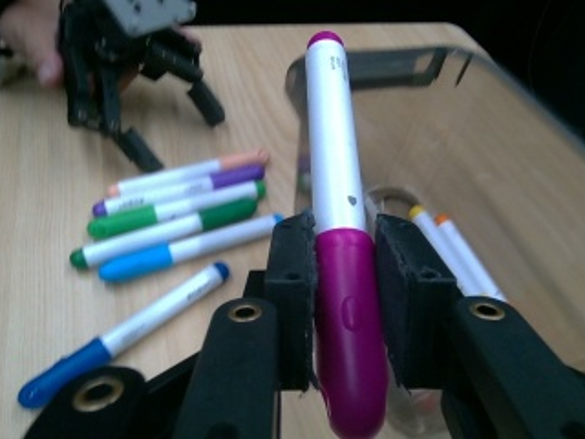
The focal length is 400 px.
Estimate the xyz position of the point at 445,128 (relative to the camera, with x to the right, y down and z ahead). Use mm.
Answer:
(124, -74, 317)

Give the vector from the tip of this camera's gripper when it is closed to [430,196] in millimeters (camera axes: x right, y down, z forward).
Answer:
(113, -28, 248)

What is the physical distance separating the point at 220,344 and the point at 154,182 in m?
0.279

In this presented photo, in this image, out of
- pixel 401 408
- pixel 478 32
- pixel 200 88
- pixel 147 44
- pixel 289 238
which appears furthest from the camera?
pixel 478 32

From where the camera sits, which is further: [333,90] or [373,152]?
[373,152]

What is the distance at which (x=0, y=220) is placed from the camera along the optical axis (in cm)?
29.5

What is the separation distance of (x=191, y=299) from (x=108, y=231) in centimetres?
7.9

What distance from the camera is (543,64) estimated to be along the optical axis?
1422 mm

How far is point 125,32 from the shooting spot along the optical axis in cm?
26.3

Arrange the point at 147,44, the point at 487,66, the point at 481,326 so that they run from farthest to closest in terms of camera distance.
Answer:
1. the point at 147,44
2. the point at 487,66
3. the point at 481,326

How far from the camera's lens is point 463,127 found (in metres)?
0.307

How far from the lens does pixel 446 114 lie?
0.309 metres

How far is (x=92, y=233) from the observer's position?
0.283 metres

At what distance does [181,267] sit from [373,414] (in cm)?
23.1

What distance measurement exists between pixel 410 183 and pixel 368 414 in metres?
0.311

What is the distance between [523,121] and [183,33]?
0.933 feet

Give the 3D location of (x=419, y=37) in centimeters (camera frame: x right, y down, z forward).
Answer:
(18.2, -26.0, 55.8)

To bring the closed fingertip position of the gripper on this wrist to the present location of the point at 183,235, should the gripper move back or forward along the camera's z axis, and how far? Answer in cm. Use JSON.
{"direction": "forward", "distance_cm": 18.4}

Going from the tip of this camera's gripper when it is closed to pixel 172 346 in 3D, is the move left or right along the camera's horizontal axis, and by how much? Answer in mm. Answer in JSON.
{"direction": "left", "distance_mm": 90}

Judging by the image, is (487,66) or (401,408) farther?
(487,66)

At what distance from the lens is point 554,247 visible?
26.6cm

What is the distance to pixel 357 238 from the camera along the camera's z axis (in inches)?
4.02

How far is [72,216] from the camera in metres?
0.305

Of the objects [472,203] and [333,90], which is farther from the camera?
[472,203]

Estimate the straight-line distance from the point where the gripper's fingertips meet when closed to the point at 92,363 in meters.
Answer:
0.190

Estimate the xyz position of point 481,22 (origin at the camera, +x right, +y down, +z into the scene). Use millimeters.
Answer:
(696, -723, 1423)

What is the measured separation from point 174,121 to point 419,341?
35.8cm
